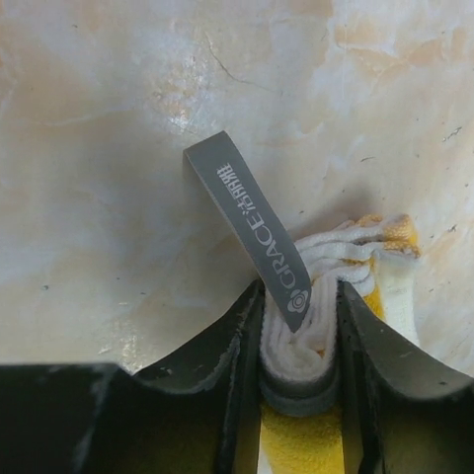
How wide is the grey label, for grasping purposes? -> ~1.3 cm
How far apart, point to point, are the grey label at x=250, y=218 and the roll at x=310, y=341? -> ~3.9 cm
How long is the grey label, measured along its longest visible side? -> ~5.7 cm
